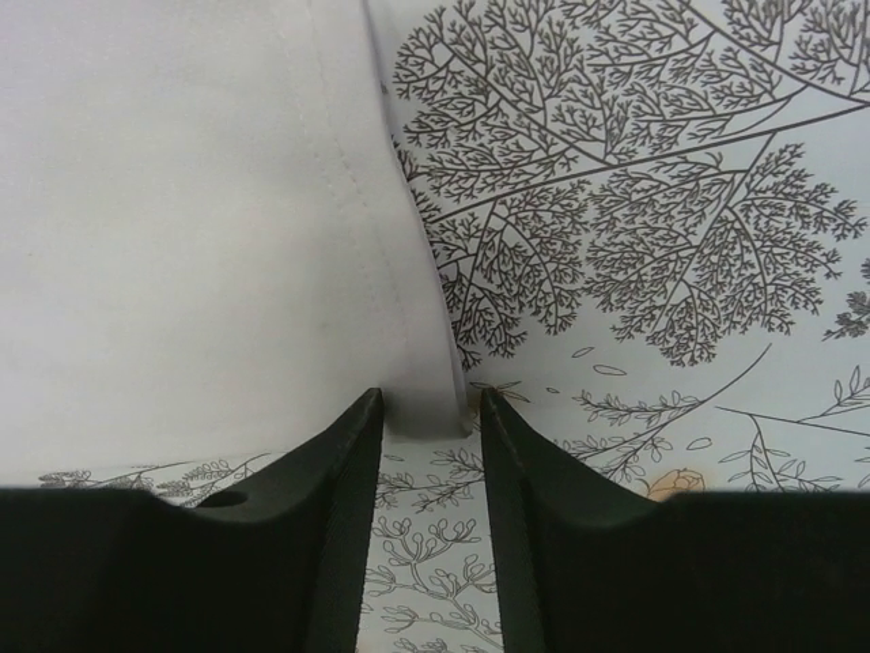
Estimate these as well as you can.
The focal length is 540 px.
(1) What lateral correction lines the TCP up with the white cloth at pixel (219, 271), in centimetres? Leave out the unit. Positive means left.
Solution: 5.4
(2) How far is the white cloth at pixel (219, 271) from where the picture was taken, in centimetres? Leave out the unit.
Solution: 13.7
